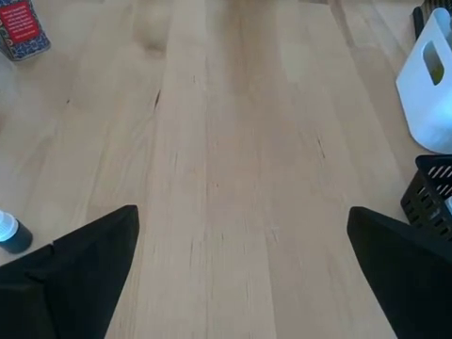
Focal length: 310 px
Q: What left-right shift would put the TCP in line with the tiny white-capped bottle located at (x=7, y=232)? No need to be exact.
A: left 6 inches
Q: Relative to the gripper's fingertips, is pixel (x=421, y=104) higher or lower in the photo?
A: higher
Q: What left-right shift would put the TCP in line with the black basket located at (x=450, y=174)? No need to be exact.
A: right 7 inches
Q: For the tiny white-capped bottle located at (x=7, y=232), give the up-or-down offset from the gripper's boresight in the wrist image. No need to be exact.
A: down 2 inches
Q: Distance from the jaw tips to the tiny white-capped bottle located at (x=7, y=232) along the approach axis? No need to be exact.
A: around 3 inches
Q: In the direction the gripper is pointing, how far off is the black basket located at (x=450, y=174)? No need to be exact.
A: around 5 inches
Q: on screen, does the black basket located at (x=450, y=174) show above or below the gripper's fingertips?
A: above
